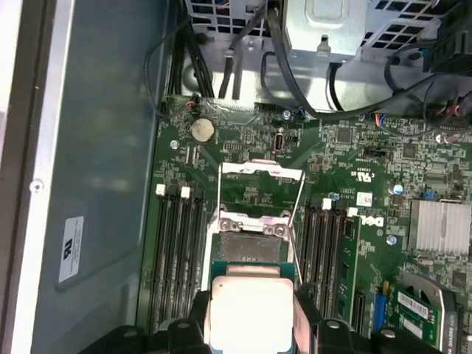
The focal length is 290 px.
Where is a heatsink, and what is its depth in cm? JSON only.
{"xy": [439, 228], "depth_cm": 23.9}
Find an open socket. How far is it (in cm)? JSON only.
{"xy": [247, 247], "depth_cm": 24.8}
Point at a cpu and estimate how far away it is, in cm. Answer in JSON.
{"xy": [251, 310], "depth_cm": 15.1}
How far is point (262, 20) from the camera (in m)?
0.238
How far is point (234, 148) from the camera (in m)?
0.255
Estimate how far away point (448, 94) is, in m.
0.252
